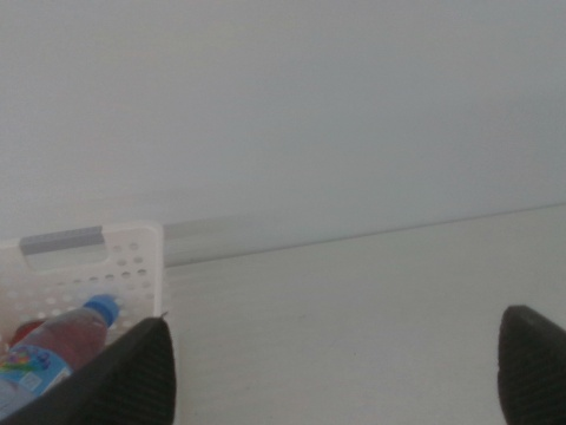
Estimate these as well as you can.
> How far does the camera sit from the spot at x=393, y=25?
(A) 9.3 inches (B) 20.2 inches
B
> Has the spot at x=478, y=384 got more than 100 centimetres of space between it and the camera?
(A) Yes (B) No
B
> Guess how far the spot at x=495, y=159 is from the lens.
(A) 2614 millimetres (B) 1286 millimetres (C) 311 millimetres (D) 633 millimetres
D
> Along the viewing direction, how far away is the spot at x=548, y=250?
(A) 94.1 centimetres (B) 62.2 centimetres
B
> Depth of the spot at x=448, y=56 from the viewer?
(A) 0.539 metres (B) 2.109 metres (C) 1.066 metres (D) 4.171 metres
A
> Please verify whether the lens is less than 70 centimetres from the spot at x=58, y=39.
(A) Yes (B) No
A
